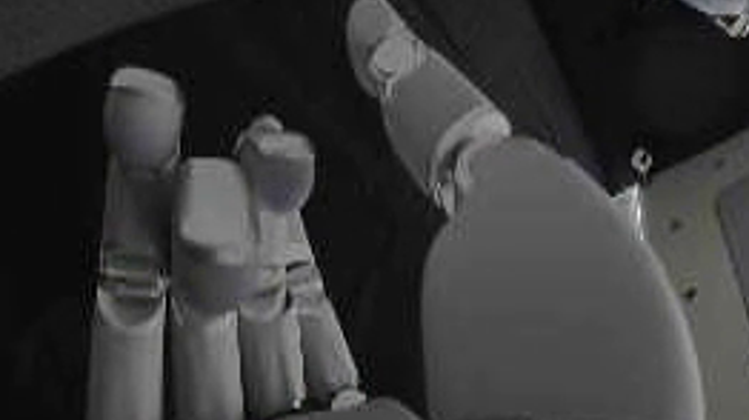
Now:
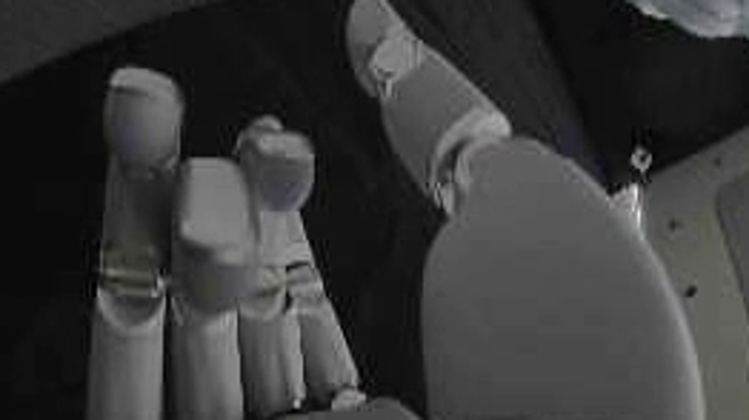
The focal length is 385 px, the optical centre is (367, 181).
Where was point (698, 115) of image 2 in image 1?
[699, 117]
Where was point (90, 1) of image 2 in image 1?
out of view
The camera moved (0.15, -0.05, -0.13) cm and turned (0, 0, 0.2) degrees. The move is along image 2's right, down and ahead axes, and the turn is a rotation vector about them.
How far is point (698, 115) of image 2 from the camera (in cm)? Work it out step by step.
In image 1: (699, 117)
Lens distortion: too large to triangulate
Estimated depth: about 222.6 cm
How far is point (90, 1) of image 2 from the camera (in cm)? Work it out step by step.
In image 1: out of view, so can't triangulate
Estimated depth: about 21.4 cm
